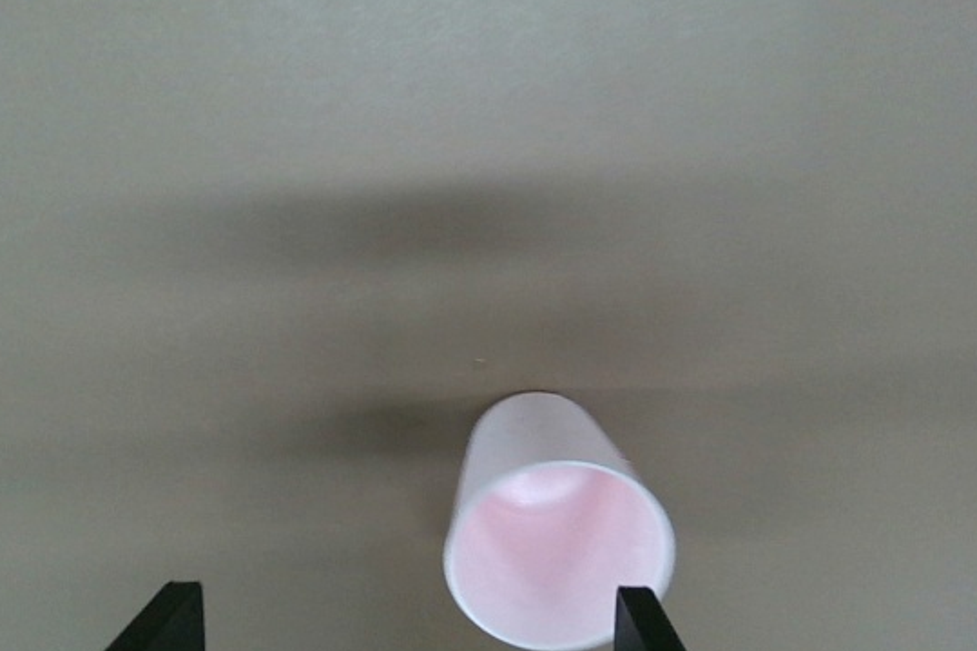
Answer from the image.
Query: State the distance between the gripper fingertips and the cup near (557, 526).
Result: 6.2 inches.
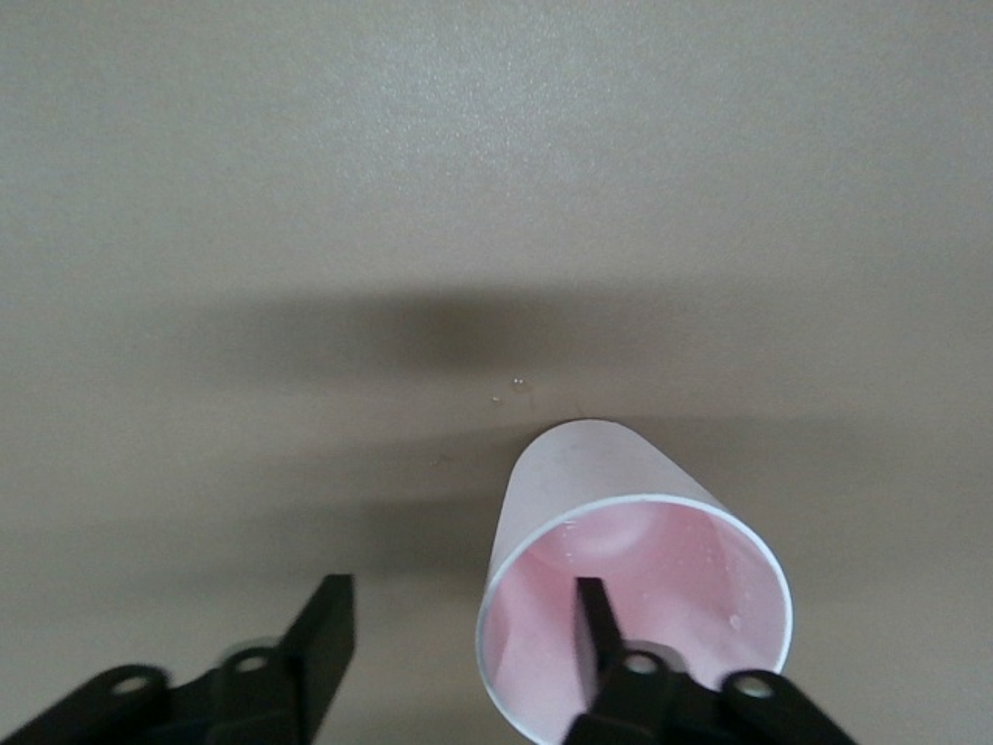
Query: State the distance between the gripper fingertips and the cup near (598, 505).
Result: 2.0 inches.
